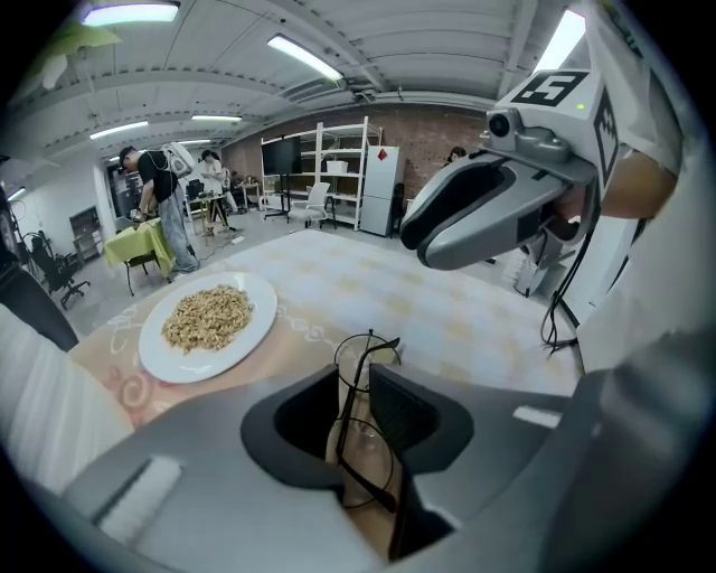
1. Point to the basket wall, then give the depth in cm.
not visible
2. Compared with the point at (394, 287), is the point at (340, 221) farther from the camera? Write 1 for yes and 0 for no.
1
3. Find a plate and give the pixel.
(260, 315)
4. Give me the range from the camera to the point at (248, 337). [cm]
12.7
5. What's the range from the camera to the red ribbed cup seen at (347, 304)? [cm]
not visible
